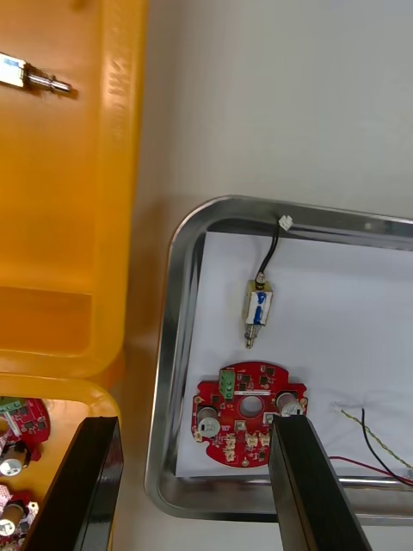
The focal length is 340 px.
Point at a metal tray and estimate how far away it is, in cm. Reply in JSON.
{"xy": [376, 500], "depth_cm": 29.2}
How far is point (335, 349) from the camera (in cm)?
26.1
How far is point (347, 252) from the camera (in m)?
0.237
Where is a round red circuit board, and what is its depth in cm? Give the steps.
Position in the image: (243, 435)
Edge pixels: (208, 455), (278, 365)
Span in pixels = sqrt((278 - 208)^2 + (455 - 365)^2) = 114 px
Actual span: about 9.2 cm
Distance from the camera = focal length * actual span / span in pixels = 340 * 9.2 / 114 = 27.4 cm
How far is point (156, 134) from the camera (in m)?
0.207
